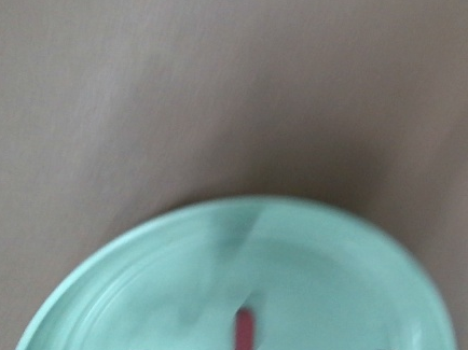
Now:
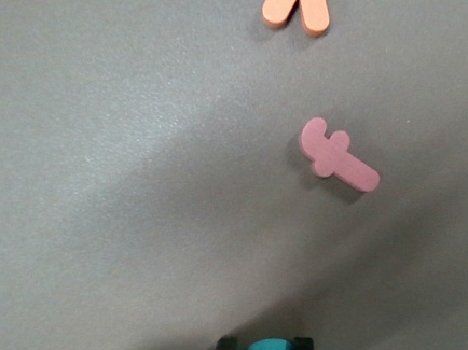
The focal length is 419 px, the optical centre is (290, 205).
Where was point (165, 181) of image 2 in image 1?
out of view
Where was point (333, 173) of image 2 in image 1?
out of view
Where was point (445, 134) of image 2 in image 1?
out of view
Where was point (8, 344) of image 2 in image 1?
[337, 36]
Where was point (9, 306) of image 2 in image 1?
[328, 4]
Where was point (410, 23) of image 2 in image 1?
out of view
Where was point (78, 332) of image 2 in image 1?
[381, 10]
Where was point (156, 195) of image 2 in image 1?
out of view
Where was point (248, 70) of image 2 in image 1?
out of view
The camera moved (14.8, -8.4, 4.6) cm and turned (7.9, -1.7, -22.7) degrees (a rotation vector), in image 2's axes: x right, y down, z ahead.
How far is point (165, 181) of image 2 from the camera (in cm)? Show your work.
In image 1: out of view, so can't triangulate
Depth ~ 14.7 cm
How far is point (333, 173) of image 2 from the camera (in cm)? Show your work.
In image 1: out of view, so can't triangulate
Depth ~ 15.0 cm
